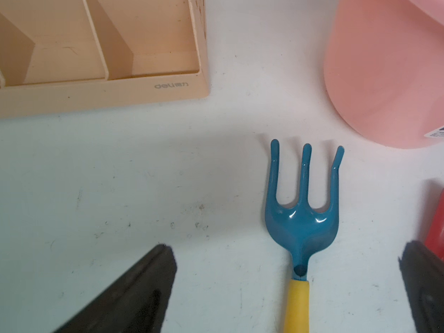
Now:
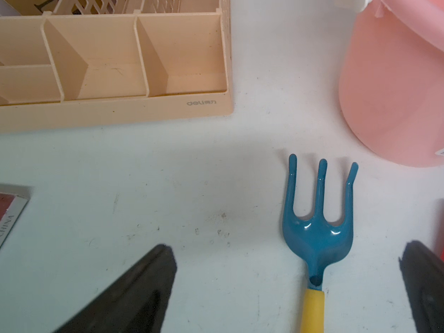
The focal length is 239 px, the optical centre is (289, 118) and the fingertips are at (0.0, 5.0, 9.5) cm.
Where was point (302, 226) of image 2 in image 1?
[285, 214]
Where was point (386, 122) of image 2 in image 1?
[374, 104]
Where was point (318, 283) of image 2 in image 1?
[303, 273]
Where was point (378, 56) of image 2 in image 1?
[366, 30]
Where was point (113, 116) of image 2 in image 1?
[68, 102]
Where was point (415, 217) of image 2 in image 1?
[402, 199]
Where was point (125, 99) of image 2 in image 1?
[80, 83]
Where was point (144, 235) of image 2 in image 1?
[114, 233]
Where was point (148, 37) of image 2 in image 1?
[102, 9]
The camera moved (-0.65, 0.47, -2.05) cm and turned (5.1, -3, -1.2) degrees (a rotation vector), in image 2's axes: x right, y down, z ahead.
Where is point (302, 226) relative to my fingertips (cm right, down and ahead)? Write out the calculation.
Match in image 1: (285, 214)
Lens distortion: small, but non-square pixels can throw off triangulation
Depth by eye ≈ 23.7 cm
Right of the camera ≈ 1.2 cm
Down from the camera ≈ 10.0 cm
From the fingertips = (right, down, depth) − fingertips = (1.2, 10.0, 23.7) − (0.0, 5.0, 9.5) = (1.2, 5.0, 14.2) cm
Is that point where the fingertips would close? no
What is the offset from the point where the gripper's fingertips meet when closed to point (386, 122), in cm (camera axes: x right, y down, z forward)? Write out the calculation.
Match in image 1: (374, 104)
Lens distortion: small
Without the rotation = (374, 104) rotated by (-5.1, 3, 1.2) degrees = (388, 127)
Disparity in y = 127 − 122 = 5 px, too small to triangulate
Depth by eye ≈ 23.0 cm
Right of the camera = (x − centre x) × depth ÷ focal length = (386 − 289) × 23.0 ÷ 239 = 9.3 cm
Down from the camera = (y − centre y) × depth ÷ focal length = (122 − 118) × 23.0 ÷ 239 = 0.4 cm
From the fingertips = (right, down, depth) − fingertips = (9.3, 0.4, 23.0) − (0.0, 5.0, 9.5) = (9.3, -4.6, 13.5) cm
Is that point where the fingertips would close? no
